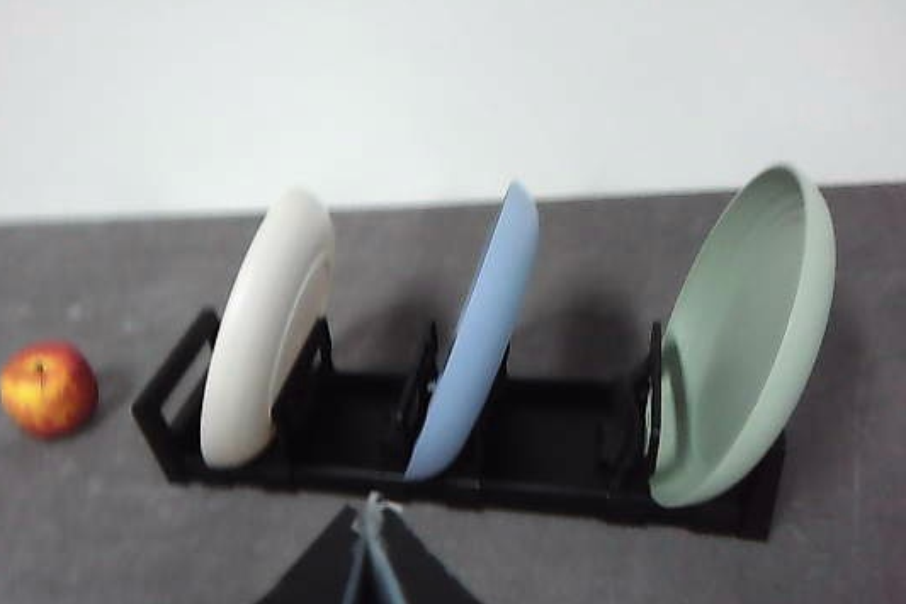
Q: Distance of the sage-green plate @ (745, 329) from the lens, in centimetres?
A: 45.0 centimetres, roughly.
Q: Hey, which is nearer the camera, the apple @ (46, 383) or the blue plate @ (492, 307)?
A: The blue plate is closer.
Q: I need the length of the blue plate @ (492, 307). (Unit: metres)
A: Roughly 0.167 metres.
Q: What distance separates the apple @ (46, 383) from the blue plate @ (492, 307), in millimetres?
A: They're about 372 millimetres apart.
